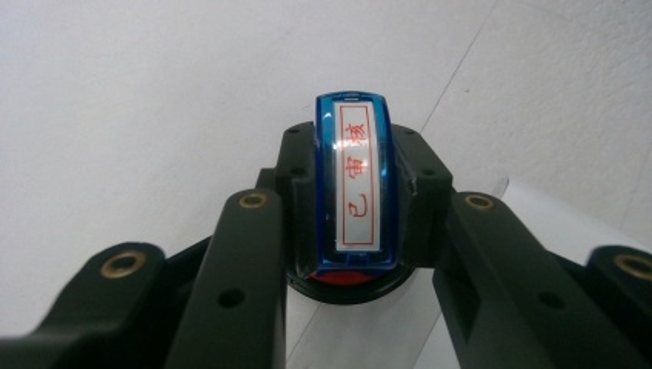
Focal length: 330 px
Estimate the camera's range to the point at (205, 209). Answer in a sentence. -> The depth is 14.8 cm.
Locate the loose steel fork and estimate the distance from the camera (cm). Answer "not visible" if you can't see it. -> not visible
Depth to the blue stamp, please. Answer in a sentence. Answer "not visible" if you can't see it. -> Its depth is about 9.5 cm.
